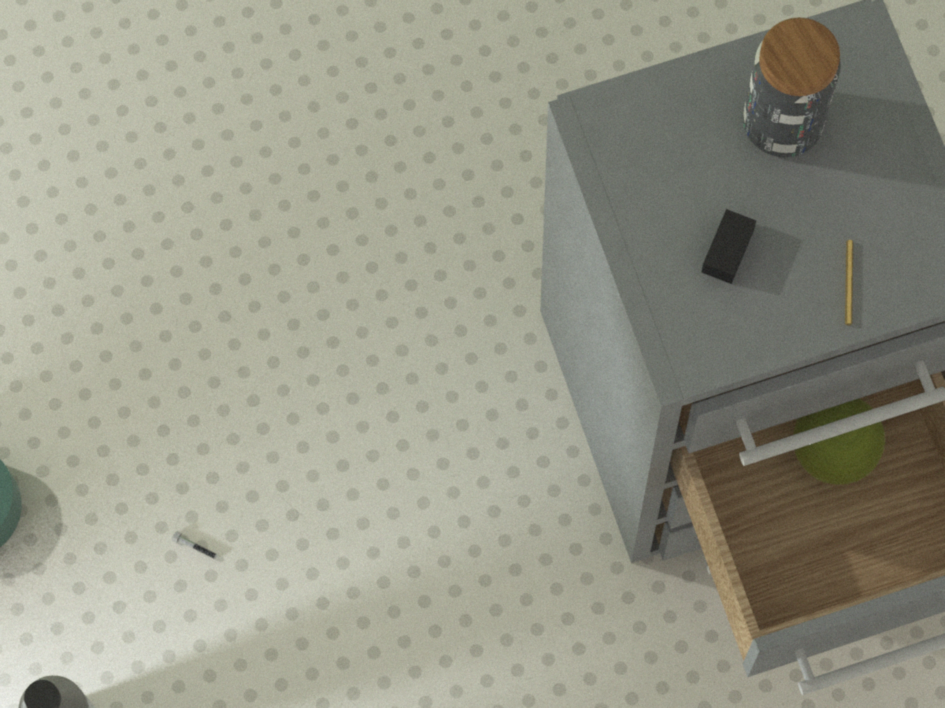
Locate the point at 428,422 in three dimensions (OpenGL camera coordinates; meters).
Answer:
(-0.042, -0.066, -2.520)

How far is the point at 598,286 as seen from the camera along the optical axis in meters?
2.121

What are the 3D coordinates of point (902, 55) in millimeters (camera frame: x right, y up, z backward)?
(341, 236, -2081)

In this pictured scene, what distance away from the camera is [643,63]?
2.634 metres

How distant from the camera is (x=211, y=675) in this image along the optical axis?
8.026 ft

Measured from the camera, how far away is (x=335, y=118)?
261.9 centimetres

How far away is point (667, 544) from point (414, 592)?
248 millimetres

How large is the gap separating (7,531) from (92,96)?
45.7 centimetres

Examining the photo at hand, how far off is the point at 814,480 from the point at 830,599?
10.3 cm

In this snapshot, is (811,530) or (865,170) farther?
(811,530)

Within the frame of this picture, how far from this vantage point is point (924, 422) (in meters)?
2.238

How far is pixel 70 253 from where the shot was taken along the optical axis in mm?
2578

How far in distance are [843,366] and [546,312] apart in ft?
1.741

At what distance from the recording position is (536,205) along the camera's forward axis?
2588mm

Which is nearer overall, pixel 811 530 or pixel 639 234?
pixel 639 234

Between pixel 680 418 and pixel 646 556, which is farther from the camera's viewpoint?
pixel 646 556

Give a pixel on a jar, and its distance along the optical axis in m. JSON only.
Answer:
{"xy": [791, 87], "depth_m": 1.933}

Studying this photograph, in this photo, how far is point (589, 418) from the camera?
244.0cm
